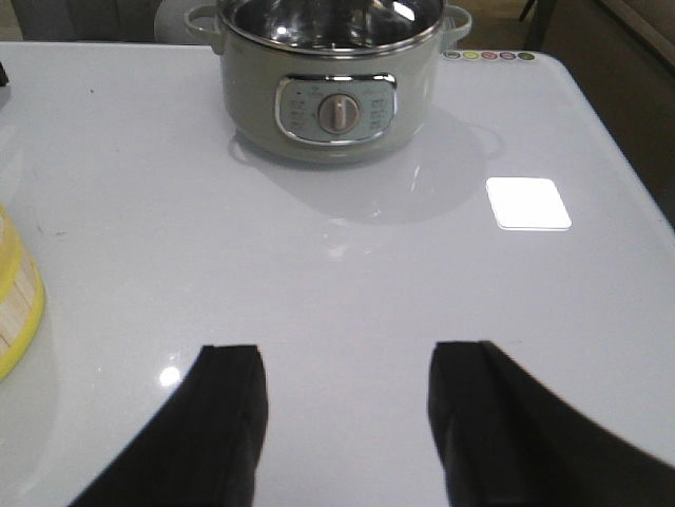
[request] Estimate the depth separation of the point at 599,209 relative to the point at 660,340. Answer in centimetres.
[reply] 11.4
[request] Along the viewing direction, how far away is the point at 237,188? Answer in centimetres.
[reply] 55.9
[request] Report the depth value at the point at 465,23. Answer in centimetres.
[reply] 57.4
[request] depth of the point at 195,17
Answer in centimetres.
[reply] 57.1
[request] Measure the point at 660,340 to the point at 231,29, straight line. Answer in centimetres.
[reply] 47.9
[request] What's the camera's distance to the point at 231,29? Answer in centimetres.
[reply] 50.8
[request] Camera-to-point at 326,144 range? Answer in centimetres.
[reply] 53.1
